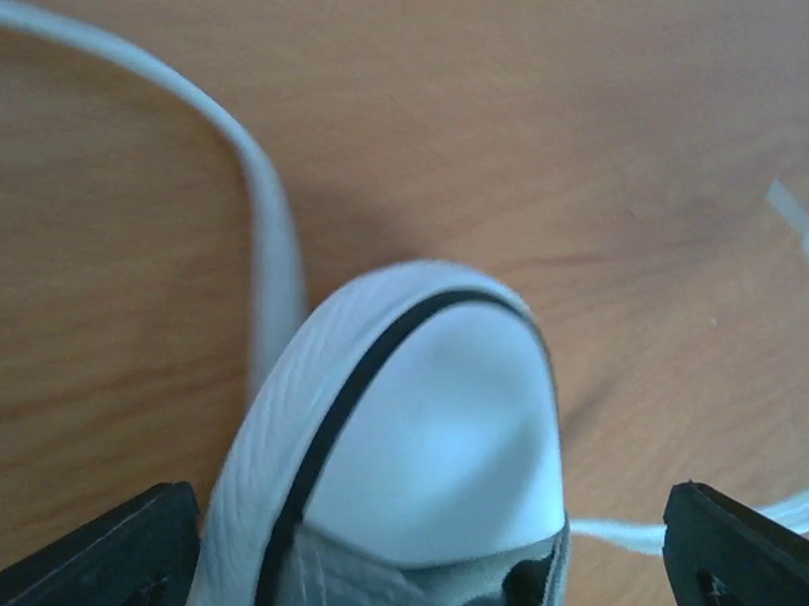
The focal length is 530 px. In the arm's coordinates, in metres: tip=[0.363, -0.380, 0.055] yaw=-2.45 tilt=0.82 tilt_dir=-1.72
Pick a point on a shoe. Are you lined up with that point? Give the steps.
Shoe: pixel (388, 500)
Where the gripper would land, going straight down: (423, 514)
Error right in the picture ≈ -0.007 m
Error up in the picture ≈ 0.004 m
Picture right, in the arm's axes = (cos(yaw), sin(yaw)) = (cos(-2.45), sin(-2.45)) = (-0.770, -0.638)
Picture up, in the arm's axes = (-sin(yaw), cos(yaw)) = (0.638, -0.770)
Move = error right * picture right + error up * picture up = -0.007 * (-0.770, -0.638) + 0.004 * (0.638, -0.770) = (0.008, 0.001) m
Target = tip + move = (0.363, -0.380) + (0.008, 0.001) = (0.371, -0.379) m
Length of the move = sqrt(0.008^2 + 0.001^2) = 0.008 m
Lined up (within 0.02 m)? 0.008 < 0.02, so yes
